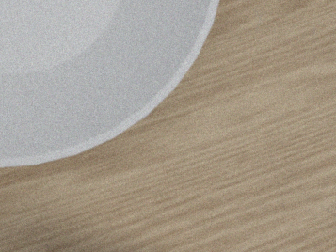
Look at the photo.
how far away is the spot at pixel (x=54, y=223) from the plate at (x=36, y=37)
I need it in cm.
They're about 7.5 centimeters apart.
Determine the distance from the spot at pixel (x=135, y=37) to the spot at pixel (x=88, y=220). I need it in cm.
Approximately 7.7 centimeters.
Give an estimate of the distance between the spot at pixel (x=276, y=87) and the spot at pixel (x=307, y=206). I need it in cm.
It's about 5.5 centimeters.
